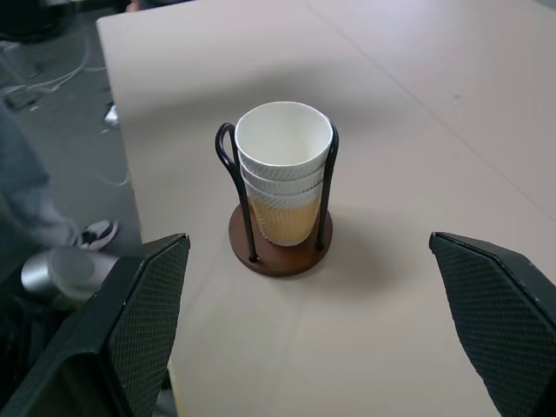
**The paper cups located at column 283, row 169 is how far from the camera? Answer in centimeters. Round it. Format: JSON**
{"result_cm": 24}

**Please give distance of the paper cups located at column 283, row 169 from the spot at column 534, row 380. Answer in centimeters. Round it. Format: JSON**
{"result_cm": 19}

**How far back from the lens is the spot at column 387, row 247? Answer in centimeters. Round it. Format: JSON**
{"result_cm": 34}

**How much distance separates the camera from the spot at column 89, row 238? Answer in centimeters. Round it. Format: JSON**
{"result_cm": 113}

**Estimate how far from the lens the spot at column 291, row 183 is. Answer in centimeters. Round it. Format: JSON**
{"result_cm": 25}

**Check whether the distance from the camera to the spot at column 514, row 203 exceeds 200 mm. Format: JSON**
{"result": true}

